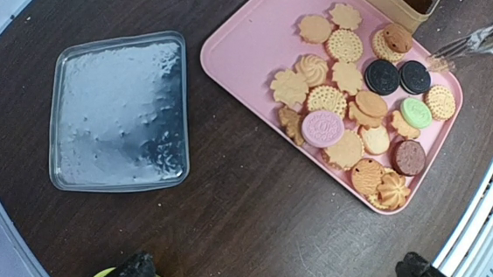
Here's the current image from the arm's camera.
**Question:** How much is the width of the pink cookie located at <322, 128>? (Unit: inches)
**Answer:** 1.7in

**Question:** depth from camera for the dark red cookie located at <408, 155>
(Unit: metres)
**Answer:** 0.319m

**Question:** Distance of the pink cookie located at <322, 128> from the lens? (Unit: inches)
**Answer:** 12.0in

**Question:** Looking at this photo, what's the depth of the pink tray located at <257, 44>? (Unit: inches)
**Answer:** 13.8in

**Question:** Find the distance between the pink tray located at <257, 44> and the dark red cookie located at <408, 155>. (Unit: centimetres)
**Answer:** 22.5cm

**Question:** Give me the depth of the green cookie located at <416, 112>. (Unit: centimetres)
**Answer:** 33.3cm

